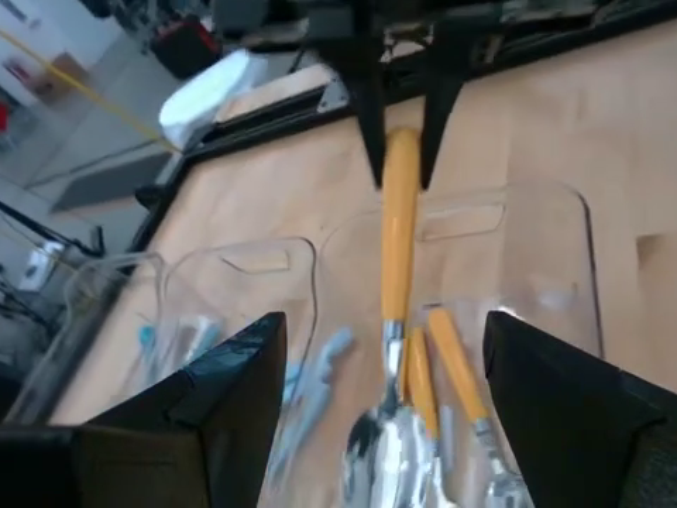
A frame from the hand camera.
Q: Estimate how far from the lens the held spoon at 395,240 is.
A: About 223 mm
Q: Estimate the distance between the camera and the spot at 326,195.
A: About 553 mm
Q: For this image, determine the depth of the spot at 85,48.
A: About 4830 mm
Q: What distance is the spot at 51,280 from the camera at?
A: About 2994 mm
